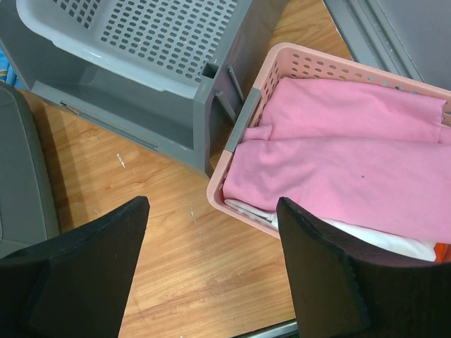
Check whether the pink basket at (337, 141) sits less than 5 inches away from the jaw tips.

no

